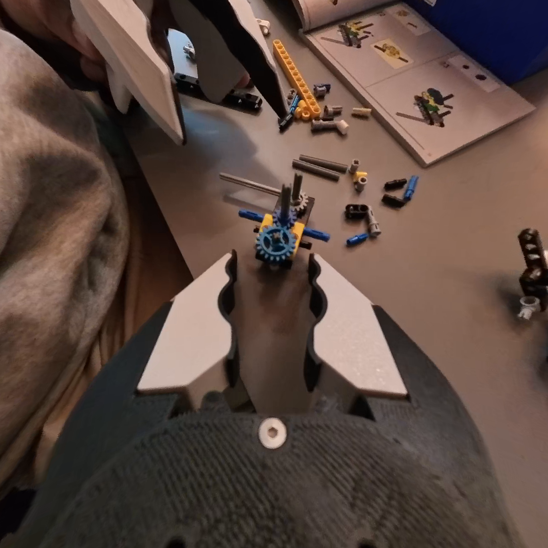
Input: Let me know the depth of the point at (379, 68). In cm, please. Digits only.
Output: 22.0
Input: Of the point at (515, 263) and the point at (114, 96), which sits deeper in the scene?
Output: point at (515, 263)
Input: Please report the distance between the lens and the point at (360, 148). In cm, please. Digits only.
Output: 19.5
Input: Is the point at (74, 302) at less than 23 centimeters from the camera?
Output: Yes.
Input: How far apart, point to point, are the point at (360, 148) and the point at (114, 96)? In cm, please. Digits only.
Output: 17.7
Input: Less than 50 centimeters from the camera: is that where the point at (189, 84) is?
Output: Yes.
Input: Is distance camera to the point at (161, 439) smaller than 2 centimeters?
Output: No.
